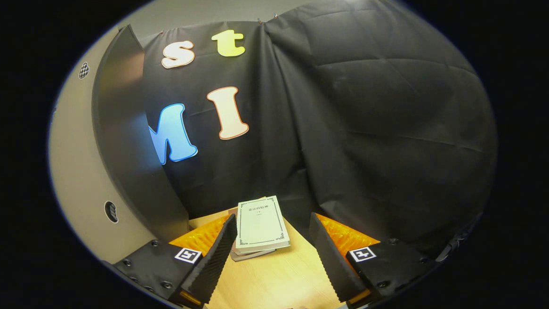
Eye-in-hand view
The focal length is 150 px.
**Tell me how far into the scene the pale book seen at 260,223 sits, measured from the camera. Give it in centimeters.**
That's 44.3 centimeters.

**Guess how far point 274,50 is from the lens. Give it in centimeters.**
Close to 68.5 centimeters.

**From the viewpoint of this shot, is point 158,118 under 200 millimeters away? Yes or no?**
no

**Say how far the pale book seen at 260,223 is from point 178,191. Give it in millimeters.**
Approximately 494 millimeters.

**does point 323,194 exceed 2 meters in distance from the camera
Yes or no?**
no

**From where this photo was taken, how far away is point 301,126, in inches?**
27.4 inches.

